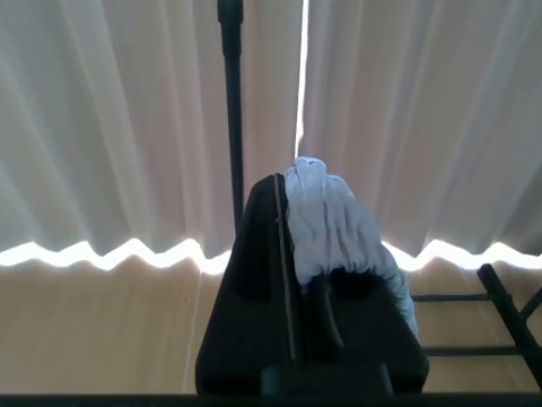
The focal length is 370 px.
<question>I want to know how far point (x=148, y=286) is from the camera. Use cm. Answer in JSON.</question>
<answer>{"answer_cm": 107.3}</answer>
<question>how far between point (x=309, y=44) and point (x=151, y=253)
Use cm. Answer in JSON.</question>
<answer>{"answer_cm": 76.9}</answer>
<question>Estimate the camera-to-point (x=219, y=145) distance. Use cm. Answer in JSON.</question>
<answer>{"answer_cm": 88.1}</answer>
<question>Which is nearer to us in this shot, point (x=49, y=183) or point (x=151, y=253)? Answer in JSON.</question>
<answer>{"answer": "point (x=49, y=183)"}</answer>
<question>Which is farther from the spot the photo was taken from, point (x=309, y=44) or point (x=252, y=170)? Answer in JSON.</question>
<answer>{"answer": "point (x=252, y=170)"}</answer>
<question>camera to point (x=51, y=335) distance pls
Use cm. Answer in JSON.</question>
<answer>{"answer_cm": 95.8}</answer>
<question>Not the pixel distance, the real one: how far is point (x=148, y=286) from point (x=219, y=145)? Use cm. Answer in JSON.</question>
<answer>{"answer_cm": 49.1}</answer>
